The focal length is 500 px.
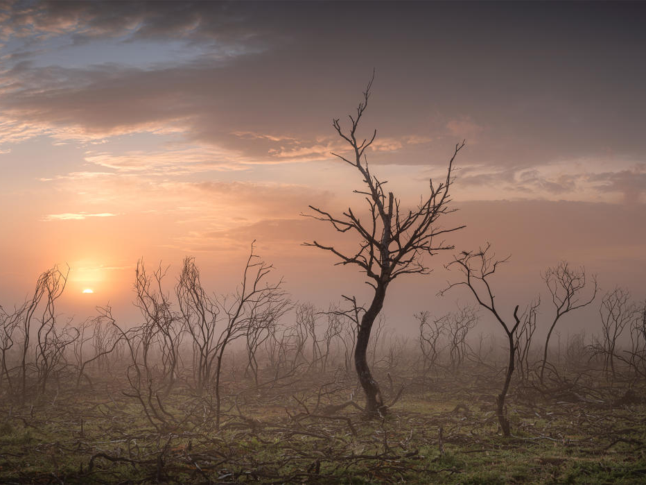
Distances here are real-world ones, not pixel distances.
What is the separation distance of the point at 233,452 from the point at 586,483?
21.4 ft

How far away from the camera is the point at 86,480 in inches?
336

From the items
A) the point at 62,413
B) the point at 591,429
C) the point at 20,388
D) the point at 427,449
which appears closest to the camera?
the point at 427,449

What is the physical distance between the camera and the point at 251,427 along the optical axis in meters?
13.1

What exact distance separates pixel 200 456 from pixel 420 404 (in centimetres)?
1006

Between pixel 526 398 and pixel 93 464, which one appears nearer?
pixel 93 464

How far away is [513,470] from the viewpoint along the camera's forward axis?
857cm

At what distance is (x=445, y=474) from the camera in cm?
844

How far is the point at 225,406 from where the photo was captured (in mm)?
17547

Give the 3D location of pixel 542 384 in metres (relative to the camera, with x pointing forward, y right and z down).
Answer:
(17.66, 7.95, 5.13)

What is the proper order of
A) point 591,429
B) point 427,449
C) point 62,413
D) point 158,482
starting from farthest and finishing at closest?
1. point 62,413
2. point 591,429
3. point 427,449
4. point 158,482

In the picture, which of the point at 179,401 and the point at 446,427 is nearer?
the point at 446,427

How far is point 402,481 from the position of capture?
26.6 ft

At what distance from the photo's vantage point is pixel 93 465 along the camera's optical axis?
8816 millimetres

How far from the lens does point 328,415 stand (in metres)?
14.5

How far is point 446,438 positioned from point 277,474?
15.3 feet

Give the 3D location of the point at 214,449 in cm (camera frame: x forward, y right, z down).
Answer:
(1060, -226, 434)

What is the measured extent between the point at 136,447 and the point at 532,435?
8938mm

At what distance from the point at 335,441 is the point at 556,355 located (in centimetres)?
3647

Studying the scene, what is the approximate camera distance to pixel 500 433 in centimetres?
1171

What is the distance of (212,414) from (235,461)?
20.4 feet

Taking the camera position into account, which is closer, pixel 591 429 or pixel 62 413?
pixel 591 429

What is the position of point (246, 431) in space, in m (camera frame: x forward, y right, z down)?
(12.51, -1.88, 4.70)
